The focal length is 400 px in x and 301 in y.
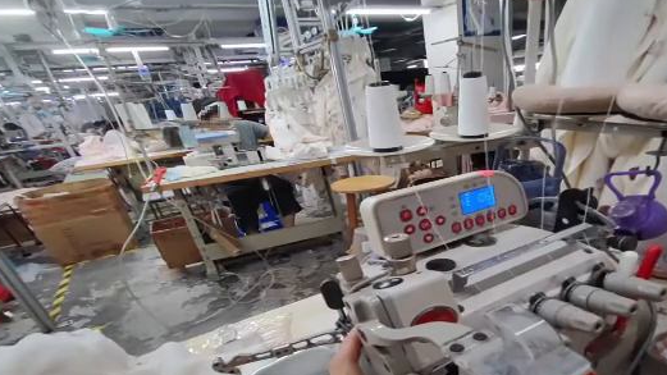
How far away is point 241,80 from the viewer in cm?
368.9

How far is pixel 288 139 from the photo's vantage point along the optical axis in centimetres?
227.3

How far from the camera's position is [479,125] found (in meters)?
0.567

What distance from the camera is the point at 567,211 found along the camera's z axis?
0.353 meters

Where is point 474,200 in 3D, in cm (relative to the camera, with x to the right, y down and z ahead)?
(11.9, 1.3, 32.2)

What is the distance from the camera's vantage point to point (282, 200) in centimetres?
263.1

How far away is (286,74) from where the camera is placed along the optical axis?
2.744 metres

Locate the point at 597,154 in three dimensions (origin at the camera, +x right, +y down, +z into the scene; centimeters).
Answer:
(48.6, -8.2, 69.0)

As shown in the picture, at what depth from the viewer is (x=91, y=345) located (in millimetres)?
408

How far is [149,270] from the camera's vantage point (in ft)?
9.144

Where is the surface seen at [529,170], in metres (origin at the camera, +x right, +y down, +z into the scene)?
(0.256, -0.030, 0.498)

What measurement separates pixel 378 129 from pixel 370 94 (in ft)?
0.192

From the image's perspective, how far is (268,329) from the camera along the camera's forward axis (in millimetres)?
542
